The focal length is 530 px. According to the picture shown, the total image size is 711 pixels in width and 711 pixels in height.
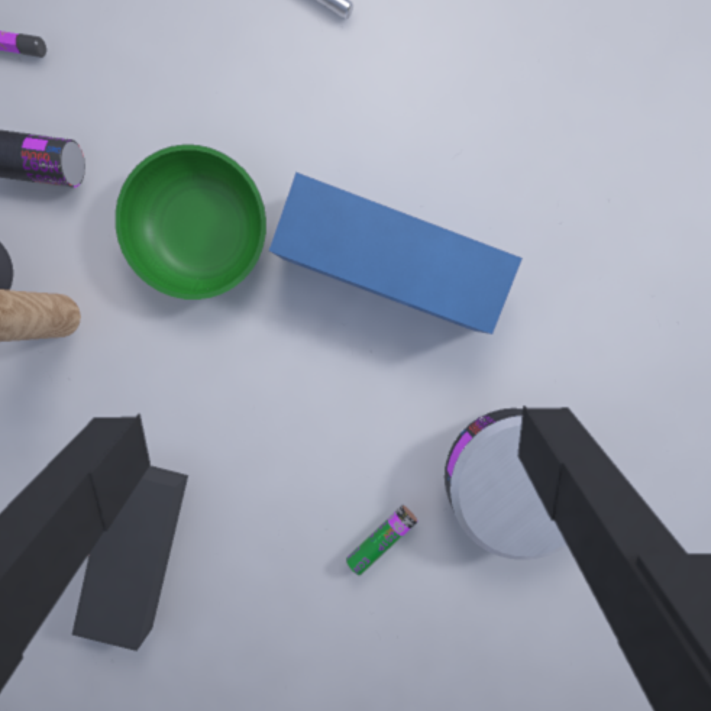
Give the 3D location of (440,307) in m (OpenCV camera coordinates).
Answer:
(0.045, -0.025, 0.278)

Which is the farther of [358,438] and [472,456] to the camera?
[358,438]

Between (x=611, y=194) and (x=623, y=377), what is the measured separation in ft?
0.361

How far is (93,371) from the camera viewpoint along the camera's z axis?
1.081 ft

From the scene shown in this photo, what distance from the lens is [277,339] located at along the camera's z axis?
325 millimetres

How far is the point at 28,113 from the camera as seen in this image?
0.319 metres

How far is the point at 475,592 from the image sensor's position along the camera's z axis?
0.335 m

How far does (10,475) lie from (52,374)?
0.072 meters

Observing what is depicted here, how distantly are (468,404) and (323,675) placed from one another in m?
0.203

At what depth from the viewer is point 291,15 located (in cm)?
31.0

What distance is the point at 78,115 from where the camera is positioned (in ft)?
1.043

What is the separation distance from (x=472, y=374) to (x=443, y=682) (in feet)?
0.675

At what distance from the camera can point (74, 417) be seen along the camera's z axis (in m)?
0.332

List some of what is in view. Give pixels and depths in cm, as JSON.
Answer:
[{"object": "battery", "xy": [381, 540], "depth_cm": 31.9}, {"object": "bowl", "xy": [190, 222], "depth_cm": 31.7}, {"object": "can", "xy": [497, 490], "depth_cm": 29.3}, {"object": "block", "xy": [394, 255], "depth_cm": 27.6}, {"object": "cylinder", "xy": [15, 316], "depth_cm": 26.7}]

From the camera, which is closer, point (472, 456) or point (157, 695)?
point (472, 456)

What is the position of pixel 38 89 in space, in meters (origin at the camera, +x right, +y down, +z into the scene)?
(-0.185, -0.156, 0.317)

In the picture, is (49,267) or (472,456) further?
(49,267)

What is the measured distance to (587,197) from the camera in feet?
1.030
